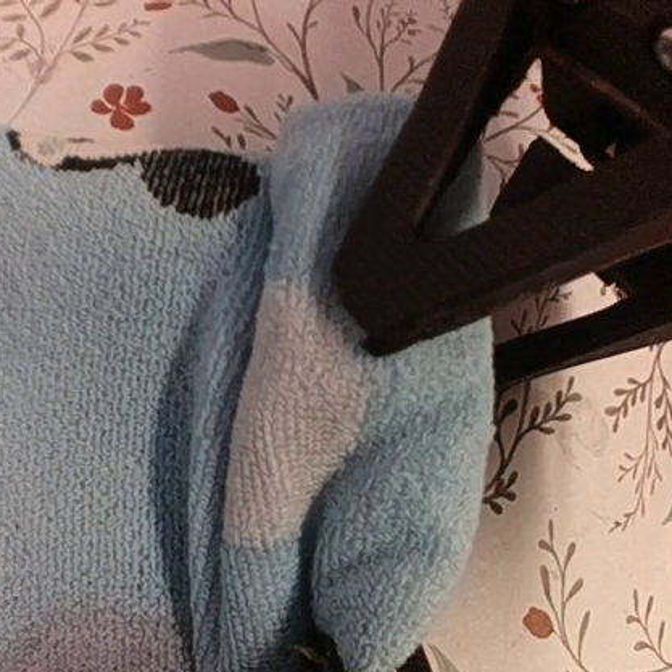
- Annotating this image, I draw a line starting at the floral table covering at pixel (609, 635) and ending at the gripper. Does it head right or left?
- Left.
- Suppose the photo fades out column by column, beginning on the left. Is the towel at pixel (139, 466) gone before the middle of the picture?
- Yes.
